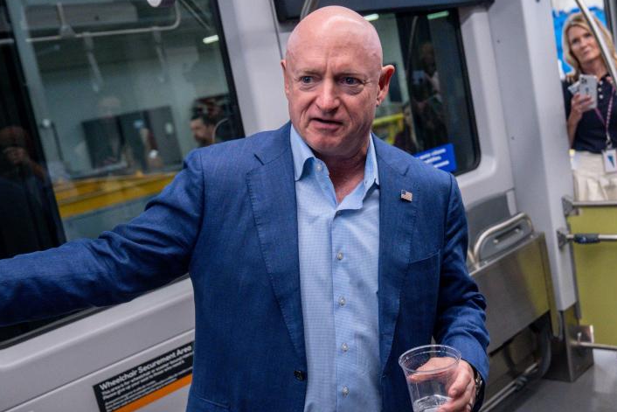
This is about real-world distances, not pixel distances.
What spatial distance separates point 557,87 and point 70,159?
2496mm

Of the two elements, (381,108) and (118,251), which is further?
(381,108)

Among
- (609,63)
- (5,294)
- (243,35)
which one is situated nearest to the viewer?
(5,294)

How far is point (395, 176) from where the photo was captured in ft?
5.55

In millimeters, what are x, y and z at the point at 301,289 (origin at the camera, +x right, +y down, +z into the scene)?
(-13, 177, 1600)

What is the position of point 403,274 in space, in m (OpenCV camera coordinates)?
(0.21, 0.15, 1.65)

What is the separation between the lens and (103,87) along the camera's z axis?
257 centimetres

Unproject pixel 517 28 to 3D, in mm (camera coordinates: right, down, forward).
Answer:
(1028, -872, 3652)

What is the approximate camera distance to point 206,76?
9.05 feet

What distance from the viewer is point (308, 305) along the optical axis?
1.60 meters

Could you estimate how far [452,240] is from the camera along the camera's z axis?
179 cm

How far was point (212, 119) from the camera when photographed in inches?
109

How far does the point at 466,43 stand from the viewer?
3.71m

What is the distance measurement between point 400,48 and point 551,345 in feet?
5.84

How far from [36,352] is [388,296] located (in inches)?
43.4

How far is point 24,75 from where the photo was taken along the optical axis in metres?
2.35

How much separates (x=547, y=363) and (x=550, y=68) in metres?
1.58

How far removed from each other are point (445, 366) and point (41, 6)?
1686mm

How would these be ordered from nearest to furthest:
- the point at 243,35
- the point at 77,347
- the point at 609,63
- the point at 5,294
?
the point at 5,294, the point at 77,347, the point at 243,35, the point at 609,63

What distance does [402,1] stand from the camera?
3.19m

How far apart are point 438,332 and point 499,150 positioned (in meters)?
2.18

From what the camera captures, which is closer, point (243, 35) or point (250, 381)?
point (250, 381)

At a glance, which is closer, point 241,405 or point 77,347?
point 241,405
